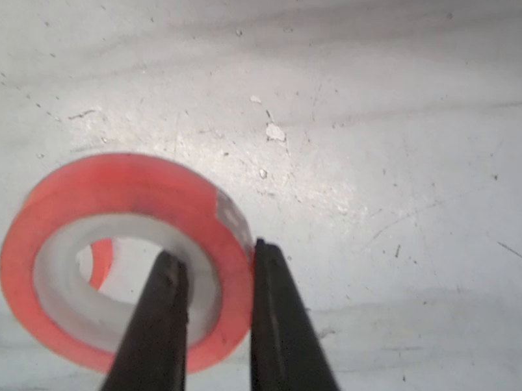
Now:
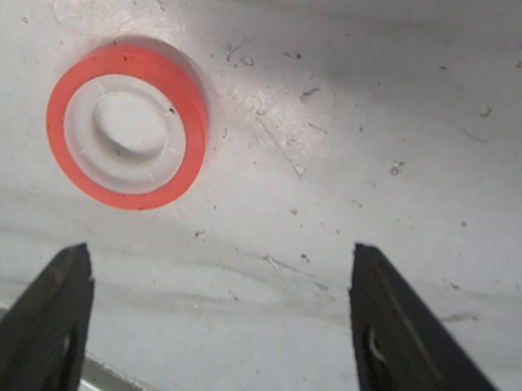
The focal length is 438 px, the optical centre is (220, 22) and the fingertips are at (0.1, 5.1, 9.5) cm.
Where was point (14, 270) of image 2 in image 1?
[23, 379]
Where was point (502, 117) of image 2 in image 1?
[275, 175]
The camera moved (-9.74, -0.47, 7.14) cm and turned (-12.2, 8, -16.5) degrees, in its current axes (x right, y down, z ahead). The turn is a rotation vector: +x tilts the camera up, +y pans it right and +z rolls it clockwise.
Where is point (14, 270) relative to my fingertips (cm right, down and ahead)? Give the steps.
In image 1: (23, 379)
Lens distortion: small
With the camera's turn undone = (23, 379) rotated by (12.2, -8, 16.5) degrees = (-104, 196)
Parallax in x = -104 - 14 = -118 px
Pixels from centre = -104 - 220 = -324 px
Depth = (focal length * move right - pixels from centre * move ahead) / parallax = (438 * (-9.74) - (-324) * 7.14) / (-118) = (-4266.12 - (-2313.36)) / (-118) = -1952.76 / (-118) = 16.5 cm
Right of the camera ≈ -7.8 cm
Down from the camera ≈ 8.7 cm
From the fingertips = (right, down, depth) - fingertips = (-7.8, 8.7, 16.5) - (0.1, 5.1, 9.5) = (-7.9, 3.6, 7.0) cm
Between the fingers? no
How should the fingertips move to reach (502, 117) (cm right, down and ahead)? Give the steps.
In image 1: (275, 175)
Lens distortion: small
With the camera's turn undone = (275, 175) rotated by (12.2, -8, 16.5) degrees = (183, 77)
Parallax in x = 183 - 502 = -319 px
Pixels from centre = 183 - 220 = -37 px
Depth = (focal length * move right - pixels from centre * move ahead) / parallax = (438 * (-9.74) - (-37) * 7.14) / (-319) = (-4266.12 - (-264.18)) / (-319) = -4001.94 / (-319) = 12.5 cm
Right of the camera ≈ 8.1 cm
Down from the camera ≈ 2.6 cm
From the fingertips = (right, down, depth) - fingertips = (8.1, 2.6, 12.5) - (0.1, 5.1, 9.5) = (8.0, -2.5, 3.0) cm
Between the fingers? no
